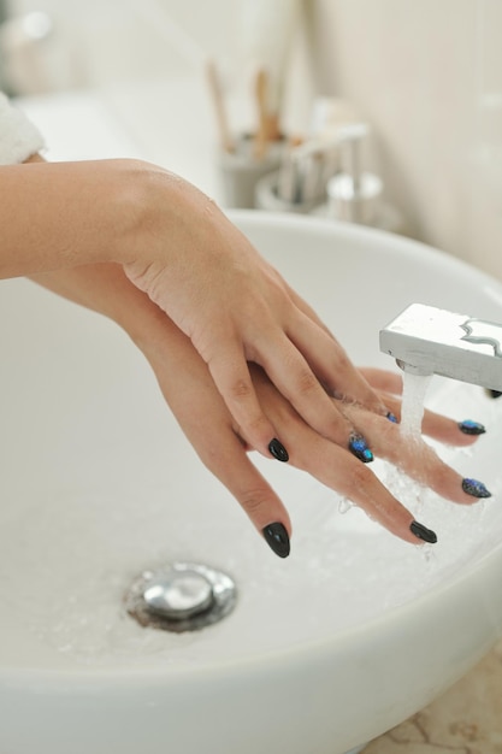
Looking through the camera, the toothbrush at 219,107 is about 153.3 centimetres away.
